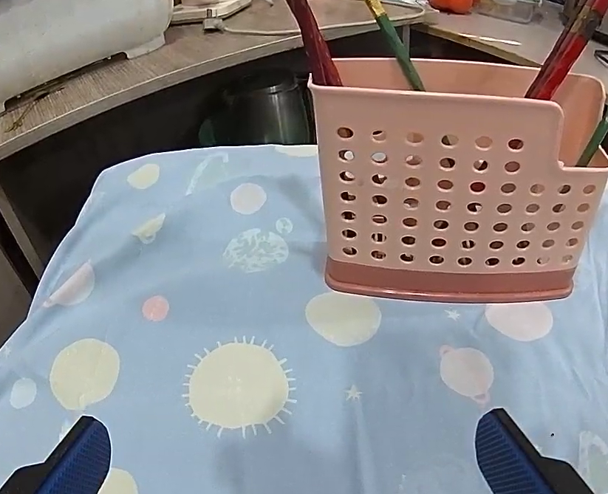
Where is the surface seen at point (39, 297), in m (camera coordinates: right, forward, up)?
(-0.225, 0.340, -0.040)

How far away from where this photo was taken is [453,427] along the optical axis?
0.230 metres

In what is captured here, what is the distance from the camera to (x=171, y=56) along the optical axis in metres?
0.590

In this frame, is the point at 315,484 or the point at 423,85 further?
the point at 423,85

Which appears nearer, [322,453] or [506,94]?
[322,453]

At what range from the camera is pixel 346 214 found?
0.284m

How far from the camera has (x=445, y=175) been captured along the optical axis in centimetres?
24.4

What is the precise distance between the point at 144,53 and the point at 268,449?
607 mm

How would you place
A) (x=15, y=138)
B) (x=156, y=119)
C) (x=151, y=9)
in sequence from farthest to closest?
(x=156, y=119), (x=151, y=9), (x=15, y=138)

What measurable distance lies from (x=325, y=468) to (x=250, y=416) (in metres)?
0.054

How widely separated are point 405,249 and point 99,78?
508 mm

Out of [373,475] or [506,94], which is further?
[506,94]

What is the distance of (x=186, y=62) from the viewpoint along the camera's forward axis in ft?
1.833

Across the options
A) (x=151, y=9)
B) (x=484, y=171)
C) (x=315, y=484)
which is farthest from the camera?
(x=151, y=9)

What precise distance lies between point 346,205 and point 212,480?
17.7 cm

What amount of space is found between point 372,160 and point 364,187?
0.019 meters

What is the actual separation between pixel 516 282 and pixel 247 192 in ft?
0.749

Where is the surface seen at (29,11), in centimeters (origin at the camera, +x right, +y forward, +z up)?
(-35.2, 45.8, 31.8)

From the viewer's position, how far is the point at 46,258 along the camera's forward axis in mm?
638

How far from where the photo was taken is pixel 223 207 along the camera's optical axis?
0.378 m

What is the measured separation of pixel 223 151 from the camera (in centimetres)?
44.7

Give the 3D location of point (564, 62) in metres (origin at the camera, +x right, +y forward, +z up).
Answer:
(0.142, 0.205, 0.103)

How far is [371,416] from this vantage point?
0.241 metres
